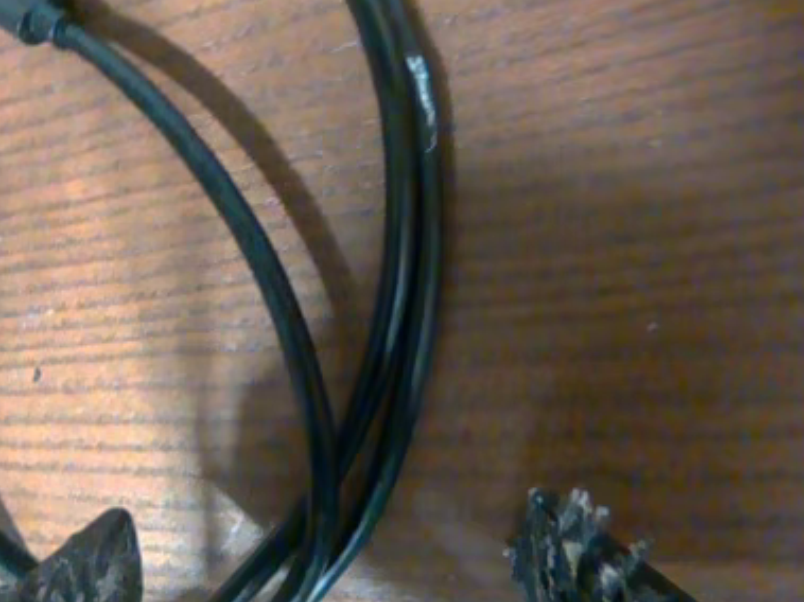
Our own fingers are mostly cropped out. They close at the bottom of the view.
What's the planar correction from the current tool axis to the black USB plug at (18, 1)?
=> Left 5.2 cm / up 7.3 cm.
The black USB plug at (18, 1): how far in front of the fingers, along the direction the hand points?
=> ~5.9 cm.
